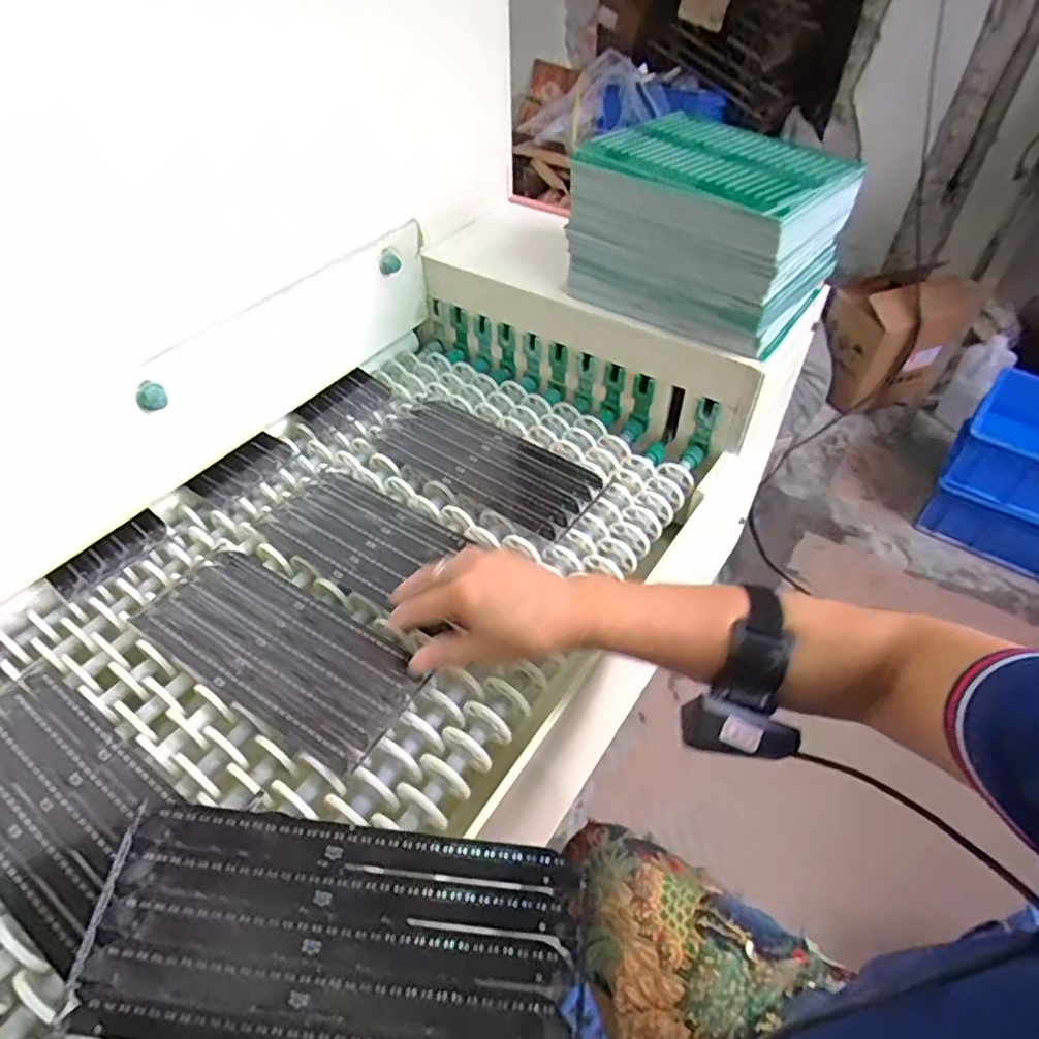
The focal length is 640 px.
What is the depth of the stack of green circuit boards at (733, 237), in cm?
61.3
